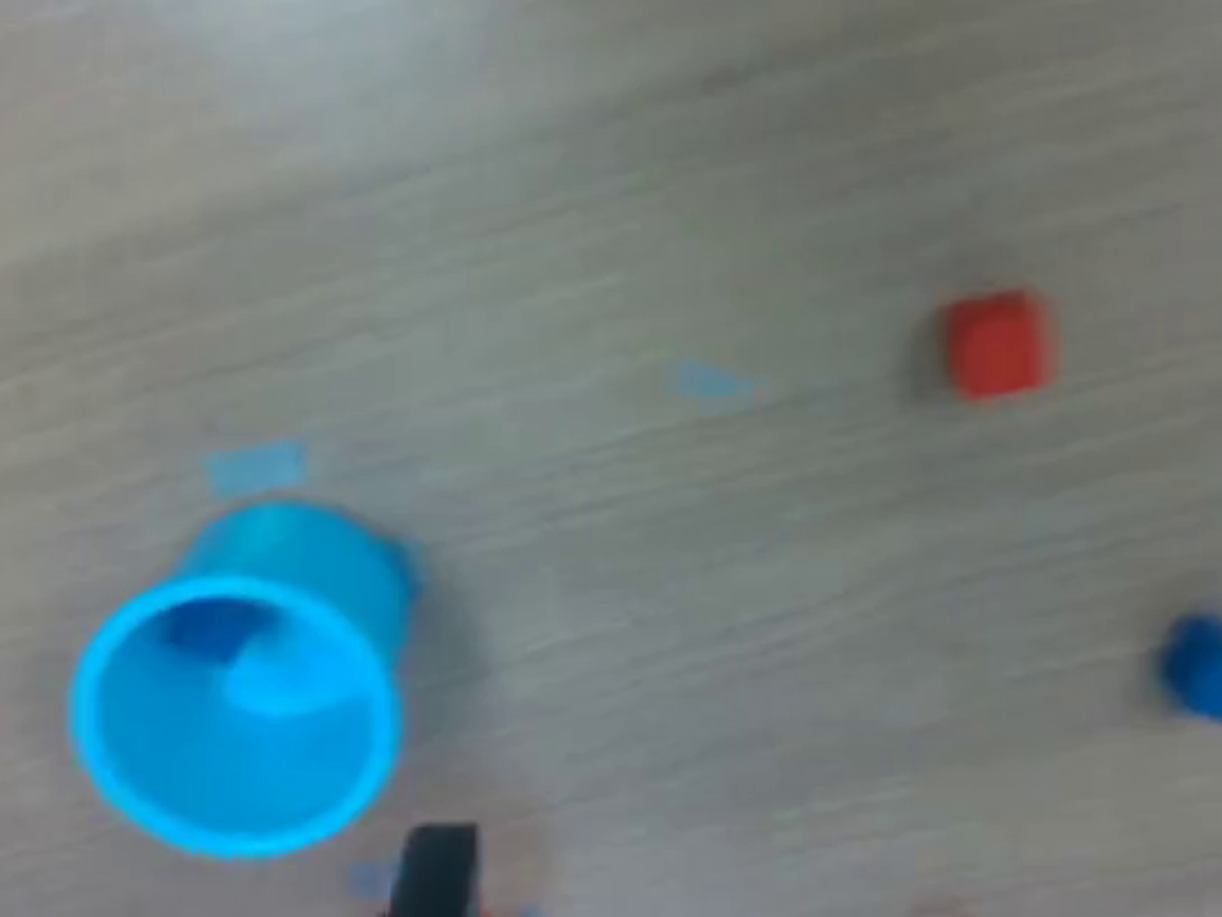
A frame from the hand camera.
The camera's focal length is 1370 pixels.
1. If a visual-servo error is the dark-blue cube seen at (x=1216, y=664)'s pixel position minus the blue cup's, does the x part of that error point right or left?
right
2. Answer false or true: the red cube seen at (x=998, y=335) is to the right of the blue cup.
true
3. After turning the picture upside down, would the red cube seen at (x=998, y=335) end up nearer the top edge than the blue cup?
no
4. Which side of the red cube seen at (x=998, y=335) would I tap, left or right as seen in the image, to move it closer to the dark-blue cube seen at (x=1216, y=664)?
left
5. If pixel rows were numbered from the bottom of the photo upward, which of the blue cup or the red cube seen at (x=998, y=335) would sit on a higher-numbered row?
the red cube
6. Compared with the dark-blue cube seen at (x=1216, y=664), is the blue cup the object that calls for a wider grip from the robot hand?
yes
